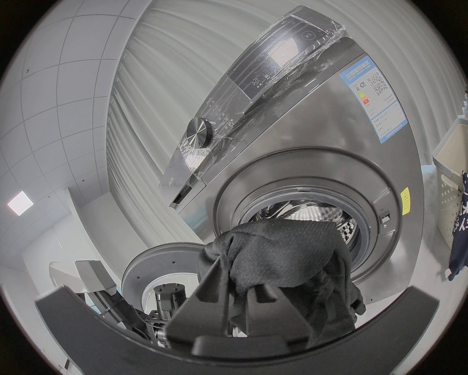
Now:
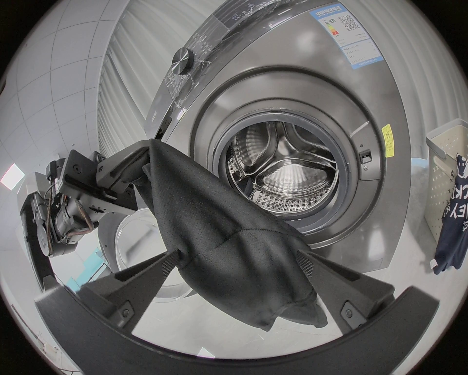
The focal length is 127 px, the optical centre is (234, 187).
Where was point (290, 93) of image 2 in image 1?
[316, 172]
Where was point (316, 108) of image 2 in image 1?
[341, 183]
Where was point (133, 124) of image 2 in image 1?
[144, 168]
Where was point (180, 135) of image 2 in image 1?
[202, 204]
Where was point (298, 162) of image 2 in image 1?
[314, 204]
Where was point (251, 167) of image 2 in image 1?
[268, 212]
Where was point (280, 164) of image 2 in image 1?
[296, 208]
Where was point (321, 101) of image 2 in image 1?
[346, 177]
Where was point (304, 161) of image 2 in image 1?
[320, 203]
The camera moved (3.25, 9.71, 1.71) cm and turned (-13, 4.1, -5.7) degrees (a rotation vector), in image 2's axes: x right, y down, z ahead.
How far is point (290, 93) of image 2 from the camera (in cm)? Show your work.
Same point in image 1: (316, 172)
Lens distortion: too large to triangulate
Estimated depth ≈ 16.4 cm
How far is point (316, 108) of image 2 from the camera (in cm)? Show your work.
Same point in image 1: (341, 183)
Lens distortion: too large to triangulate
Estimated depth ≈ 16.0 cm
